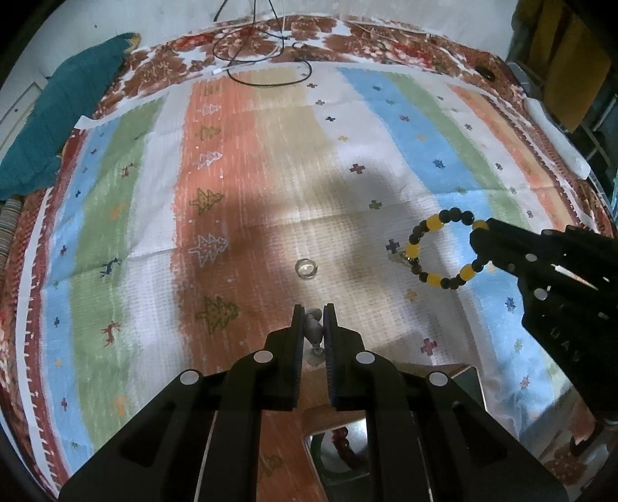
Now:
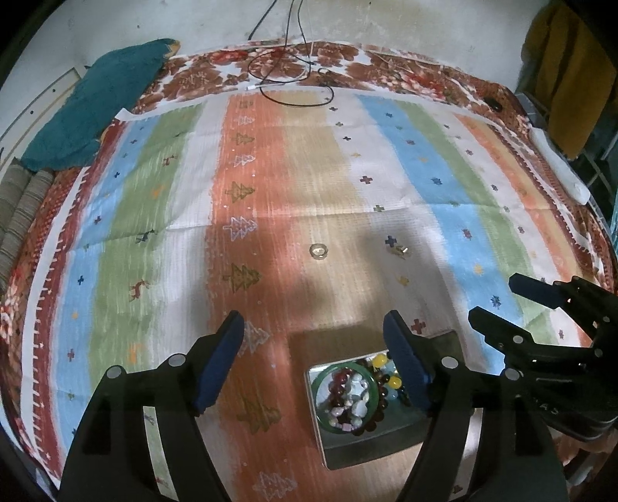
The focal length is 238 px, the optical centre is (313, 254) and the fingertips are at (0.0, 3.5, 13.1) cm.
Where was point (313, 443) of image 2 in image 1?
[316, 483]
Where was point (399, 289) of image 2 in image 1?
[406, 306]
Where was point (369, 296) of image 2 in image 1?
[372, 320]
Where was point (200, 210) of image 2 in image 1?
[162, 230]
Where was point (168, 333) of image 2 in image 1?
[149, 383]
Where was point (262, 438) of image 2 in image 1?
[268, 484]
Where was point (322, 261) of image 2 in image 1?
[312, 281]
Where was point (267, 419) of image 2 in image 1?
[269, 466]
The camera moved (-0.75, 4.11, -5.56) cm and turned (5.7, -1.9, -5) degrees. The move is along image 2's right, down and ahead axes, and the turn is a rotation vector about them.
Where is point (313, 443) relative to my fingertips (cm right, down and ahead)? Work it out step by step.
Match in image 1: (316, 483)
Lens distortion: too large to triangulate
Estimated depth ≈ 17.4 cm
Right of the camera ≈ 0.0 cm
Down from the camera ≈ 18.0 cm
From the fingertips = (right, down, depth) − fingertips = (0.0, 18.0, 17.4) − (0.0, 3.5, 13.1) = (0.0, 14.5, 4.3) cm
Is that point where the fingertips would close? no
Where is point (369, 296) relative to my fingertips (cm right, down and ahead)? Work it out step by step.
Match in image 1: (372, 320)
Lens distortion: small
Without the rotation = (372, 320) rotated by (-5.7, 1.9, 5) degrees = (375, 353)
Parallax in y = 353 − 296 = 57 px
Pixels from centre = 353 − 254 = 99 px
Depth = (focal length × move down − pixels from centre × move ahead) / parallax = (238 × 4.11 − 99 × (-5.56)) / 57 = (978.18 − (-550.44)) / 57 = 1528.62 / 57 = 26.8 cm
Right of the camera ≈ 6.5 cm
Down from the camera ≈ 4.8 cm
From the fingertips = (right, down, depth) − fingertips = (6.5, 4.8, 26.8) − (0.0, 3.5, 13.1) = (6.5, 1.3, 13.7) cm
Is that point where the fingertips would close? no
